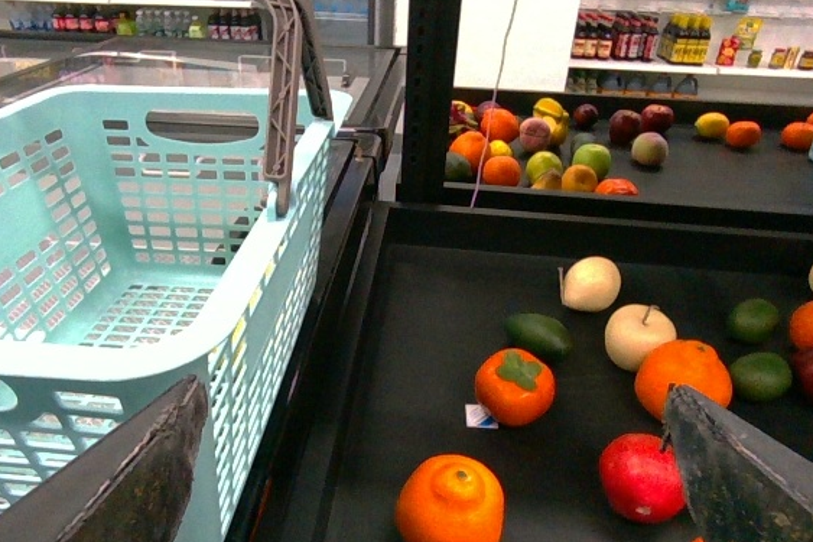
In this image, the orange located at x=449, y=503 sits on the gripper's right.
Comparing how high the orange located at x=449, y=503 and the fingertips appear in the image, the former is lower.
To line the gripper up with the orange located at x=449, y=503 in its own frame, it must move 31 centimetres down.
